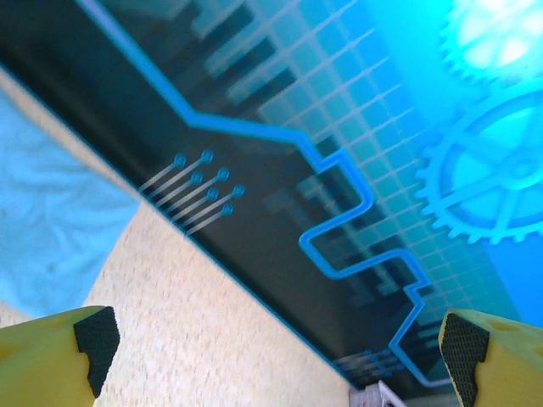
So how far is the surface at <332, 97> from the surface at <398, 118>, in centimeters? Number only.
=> 9.3
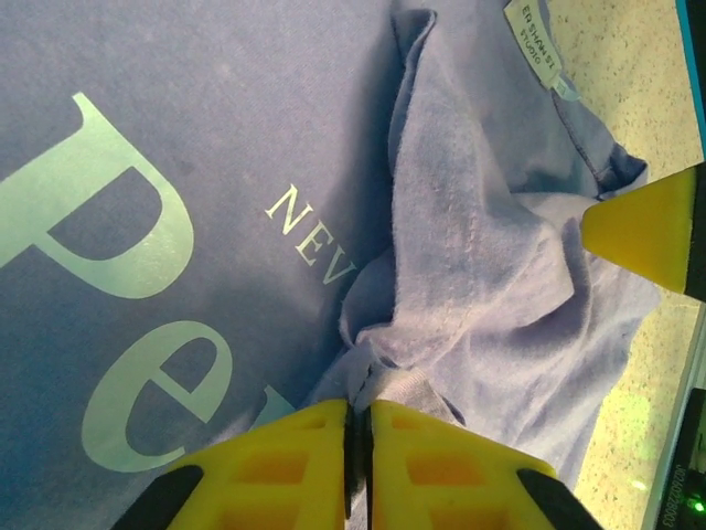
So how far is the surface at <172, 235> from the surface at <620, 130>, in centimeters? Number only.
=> 25.7
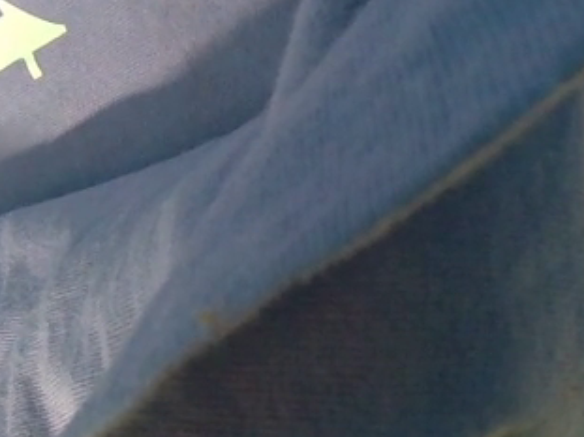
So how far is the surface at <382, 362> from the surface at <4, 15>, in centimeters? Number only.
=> 11.4
